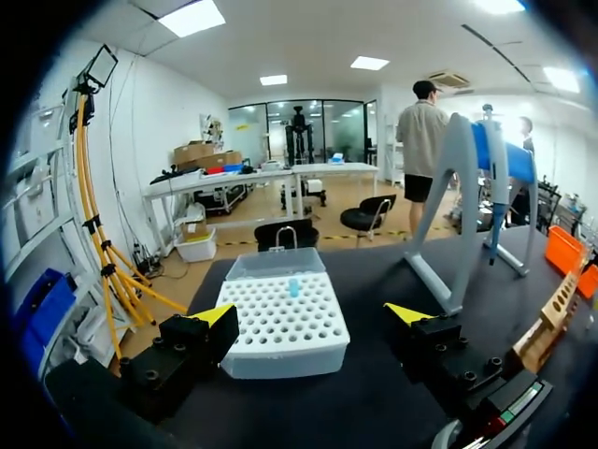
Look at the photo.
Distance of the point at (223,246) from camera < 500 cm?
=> yes
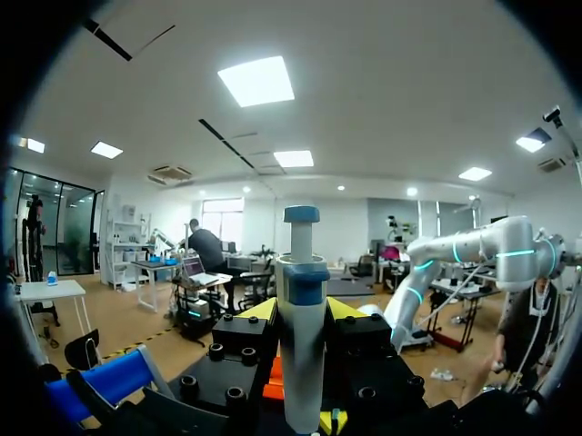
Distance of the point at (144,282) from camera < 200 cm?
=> no
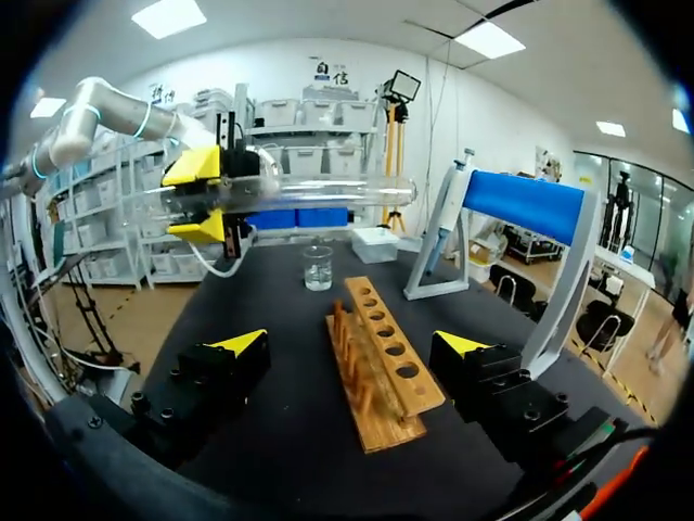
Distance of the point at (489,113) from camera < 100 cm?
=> no
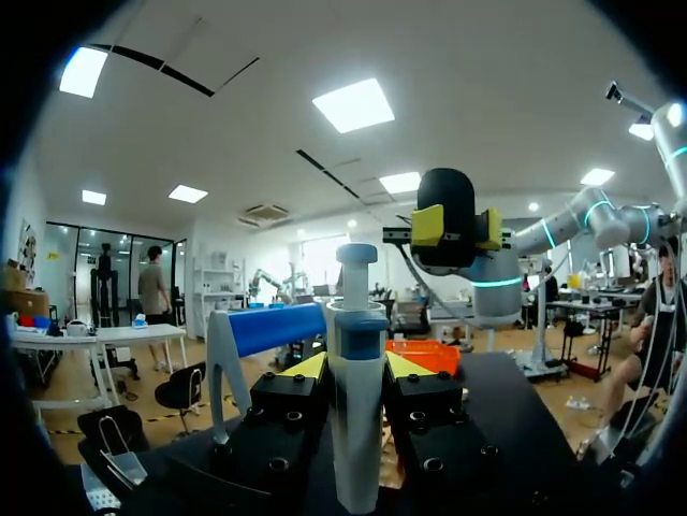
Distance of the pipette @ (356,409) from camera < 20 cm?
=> yes
